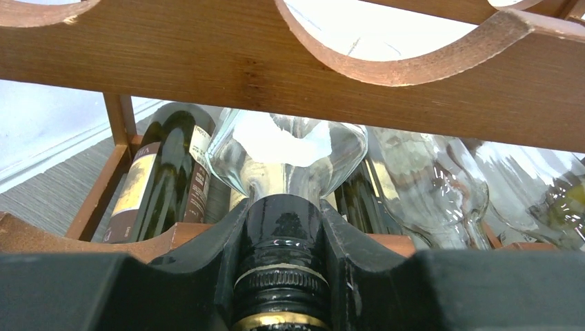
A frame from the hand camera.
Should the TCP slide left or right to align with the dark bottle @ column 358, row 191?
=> right
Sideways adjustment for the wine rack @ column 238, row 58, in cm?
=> left: 1.0 centimeters
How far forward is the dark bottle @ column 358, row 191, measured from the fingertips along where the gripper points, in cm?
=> 9.1 centimeters
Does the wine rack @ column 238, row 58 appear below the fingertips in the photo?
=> no
